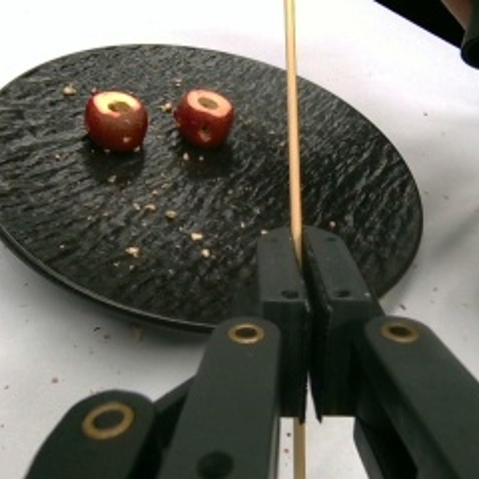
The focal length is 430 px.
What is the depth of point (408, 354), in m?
0.07
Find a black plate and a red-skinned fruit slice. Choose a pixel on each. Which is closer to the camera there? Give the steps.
Black plate: pixel (66, 196), depth ≈ 17.6 cm
Red-skinned fruit slice: pixel (114, 112), depth ≈ 19.8 cm
Depths: 17.6 < 19.8
Answer: black plate
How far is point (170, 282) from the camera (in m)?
0.16
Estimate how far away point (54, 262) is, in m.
0.14
